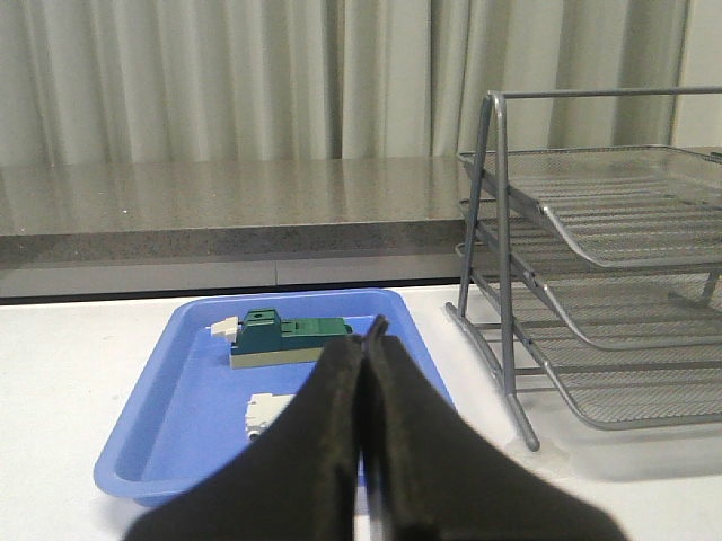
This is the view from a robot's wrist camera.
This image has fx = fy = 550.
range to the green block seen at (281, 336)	21.7 inches.
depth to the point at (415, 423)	3.3 inches.
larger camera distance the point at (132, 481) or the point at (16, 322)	The point at (16, 322).
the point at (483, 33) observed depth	43.0 inches.
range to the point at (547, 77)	44.0 inches.
